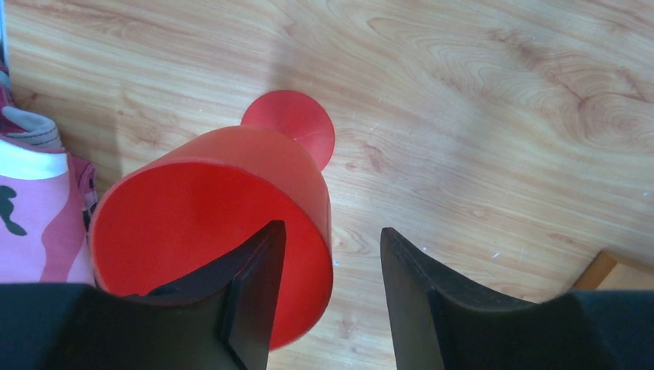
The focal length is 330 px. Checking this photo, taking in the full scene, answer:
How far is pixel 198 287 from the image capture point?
0.249ft

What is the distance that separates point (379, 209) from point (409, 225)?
3.1 cm

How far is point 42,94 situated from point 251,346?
0.287 meters

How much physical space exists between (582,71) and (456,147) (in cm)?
10.0

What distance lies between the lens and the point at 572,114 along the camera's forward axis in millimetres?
246

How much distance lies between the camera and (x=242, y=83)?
0.248 meters

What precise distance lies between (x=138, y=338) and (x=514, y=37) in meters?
0.268

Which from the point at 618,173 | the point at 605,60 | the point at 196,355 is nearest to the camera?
the point at 196,355

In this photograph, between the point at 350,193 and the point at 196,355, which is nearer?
the point at 196,355

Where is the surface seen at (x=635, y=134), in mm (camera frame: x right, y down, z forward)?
(230, -41, 249)

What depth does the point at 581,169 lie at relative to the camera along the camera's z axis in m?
0.261

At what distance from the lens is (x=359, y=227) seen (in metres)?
0.291

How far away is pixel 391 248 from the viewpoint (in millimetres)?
119

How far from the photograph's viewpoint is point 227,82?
0.812ft

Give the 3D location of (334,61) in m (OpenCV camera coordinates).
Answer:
(0.001, -0.091, 0.239)

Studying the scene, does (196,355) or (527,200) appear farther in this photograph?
(527,200)

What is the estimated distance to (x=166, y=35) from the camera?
23.7 centimetres
